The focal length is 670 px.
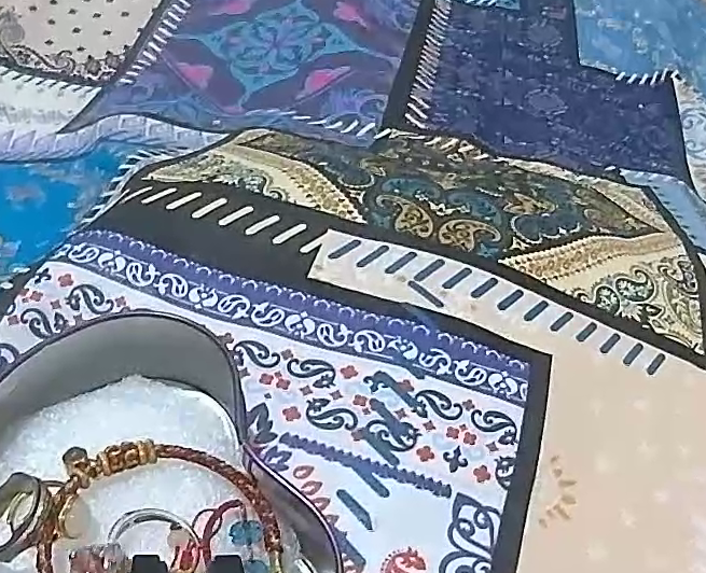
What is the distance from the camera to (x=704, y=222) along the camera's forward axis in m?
0.334

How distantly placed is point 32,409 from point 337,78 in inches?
13.23

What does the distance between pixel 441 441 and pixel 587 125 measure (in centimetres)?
35.2

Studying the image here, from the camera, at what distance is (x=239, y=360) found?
0.199m

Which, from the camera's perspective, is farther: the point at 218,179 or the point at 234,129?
the point at 234,129

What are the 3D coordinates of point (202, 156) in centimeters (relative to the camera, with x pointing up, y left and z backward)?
(6.1, 6.7, -29.8)

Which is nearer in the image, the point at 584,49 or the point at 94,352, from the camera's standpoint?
the point at 94,352

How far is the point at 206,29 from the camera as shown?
0.480 meters

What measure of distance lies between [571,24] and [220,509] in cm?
55.1

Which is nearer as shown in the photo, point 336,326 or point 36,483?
point 36,483

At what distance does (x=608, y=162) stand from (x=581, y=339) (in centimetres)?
23.5

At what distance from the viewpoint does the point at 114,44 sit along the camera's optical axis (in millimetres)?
465

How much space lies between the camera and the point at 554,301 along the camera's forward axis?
23.5cm

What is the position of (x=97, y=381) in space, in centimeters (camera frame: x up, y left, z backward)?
(-2.4, 6.5, -16.1)

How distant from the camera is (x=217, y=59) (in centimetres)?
45.8

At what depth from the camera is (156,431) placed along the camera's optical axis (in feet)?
0.507

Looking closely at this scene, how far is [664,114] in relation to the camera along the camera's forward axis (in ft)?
1.562
